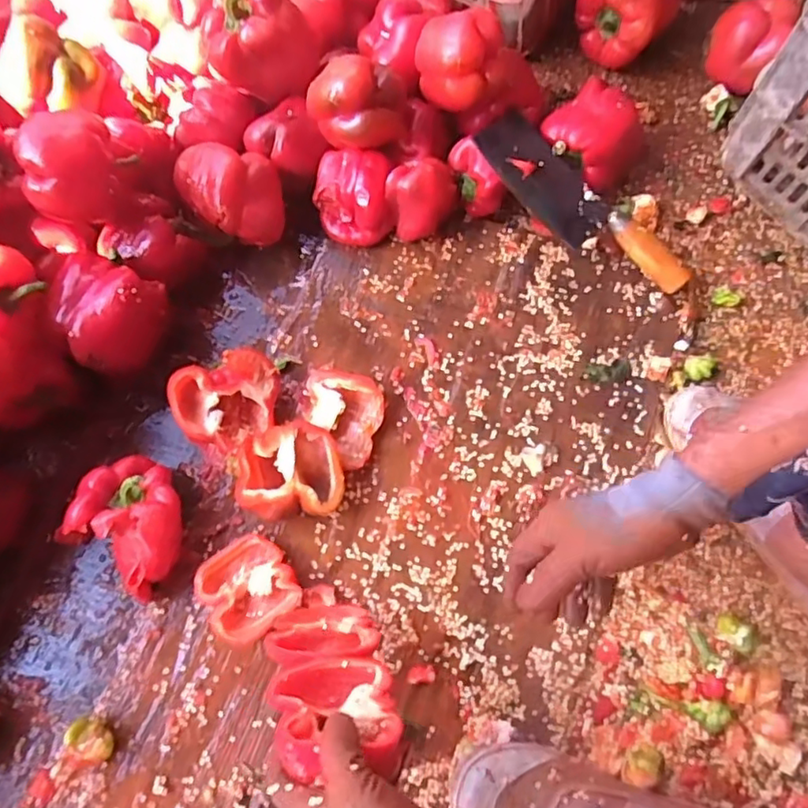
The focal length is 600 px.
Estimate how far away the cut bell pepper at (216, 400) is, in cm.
57.7
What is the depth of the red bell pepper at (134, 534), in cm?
54.1
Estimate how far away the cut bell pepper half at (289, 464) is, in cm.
56.5
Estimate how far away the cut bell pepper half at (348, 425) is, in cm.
58.9
